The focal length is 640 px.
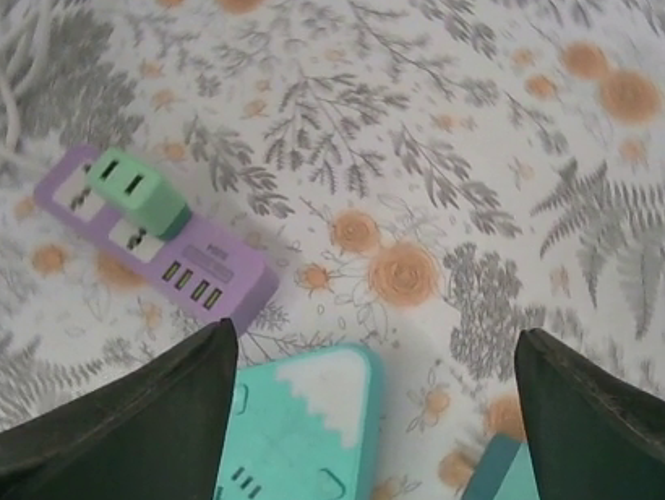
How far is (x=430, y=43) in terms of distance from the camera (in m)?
0.451

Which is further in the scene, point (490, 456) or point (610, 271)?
point (610, 271)

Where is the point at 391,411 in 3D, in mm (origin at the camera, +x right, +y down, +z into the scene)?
(33, 90, 354)

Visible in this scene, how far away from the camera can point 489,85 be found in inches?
16.94

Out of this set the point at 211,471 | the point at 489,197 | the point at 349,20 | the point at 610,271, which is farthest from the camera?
the point at 349,20

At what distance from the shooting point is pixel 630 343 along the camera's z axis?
0.348 metres

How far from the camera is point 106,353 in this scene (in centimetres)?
39.4

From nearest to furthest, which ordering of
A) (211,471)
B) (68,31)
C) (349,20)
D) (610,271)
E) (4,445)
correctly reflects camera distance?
(4,445)
(211,471)
(610,271)
(349,20)
(68,31)

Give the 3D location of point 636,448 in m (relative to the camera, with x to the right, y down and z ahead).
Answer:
(0.038, 0.025, 0.077)

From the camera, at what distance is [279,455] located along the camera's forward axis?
316 millimetres

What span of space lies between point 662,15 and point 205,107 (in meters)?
0.329

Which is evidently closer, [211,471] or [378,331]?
[211,471]

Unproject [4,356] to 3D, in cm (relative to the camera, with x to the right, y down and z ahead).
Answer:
(-20.0, 6.5, 40.3)

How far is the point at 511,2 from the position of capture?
1.494 ft

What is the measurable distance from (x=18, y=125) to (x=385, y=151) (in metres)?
0.260

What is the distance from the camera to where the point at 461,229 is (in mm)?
391

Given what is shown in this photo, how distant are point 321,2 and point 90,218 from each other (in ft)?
0.759

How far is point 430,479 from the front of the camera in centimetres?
33.7

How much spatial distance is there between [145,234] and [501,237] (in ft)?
0.703

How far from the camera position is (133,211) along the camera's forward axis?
34.5cm

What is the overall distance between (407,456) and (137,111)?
30.1cm

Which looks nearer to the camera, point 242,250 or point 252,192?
point 242,250

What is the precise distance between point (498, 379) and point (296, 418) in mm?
117
